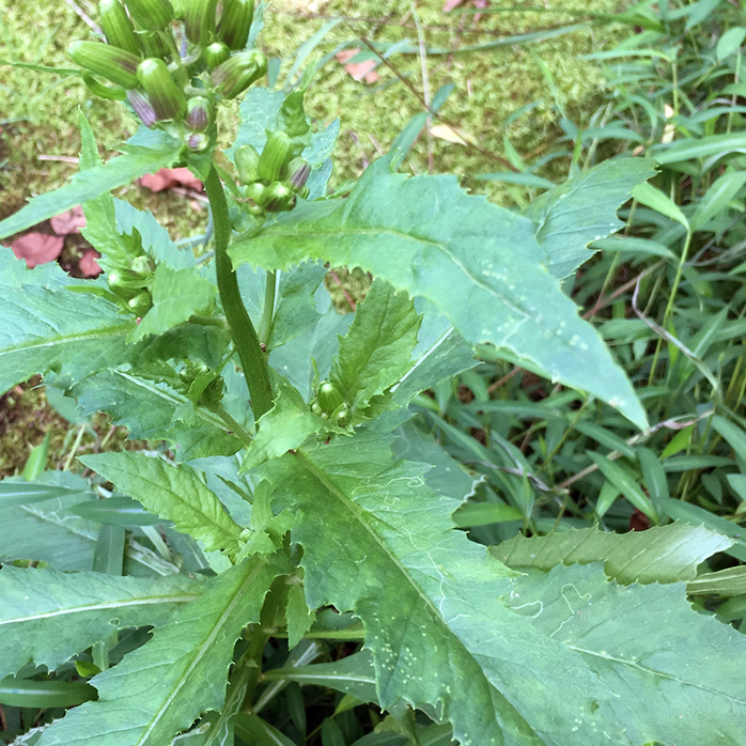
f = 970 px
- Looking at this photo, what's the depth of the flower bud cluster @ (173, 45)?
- Looking through the camera, the flower bud cluster @ (173, 45) is about 19.8 cm away.
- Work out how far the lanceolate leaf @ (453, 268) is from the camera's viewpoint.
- Seen from the camera, the lanceolate leaf @ (453, 268) lies at a depth of 16.8 cm.
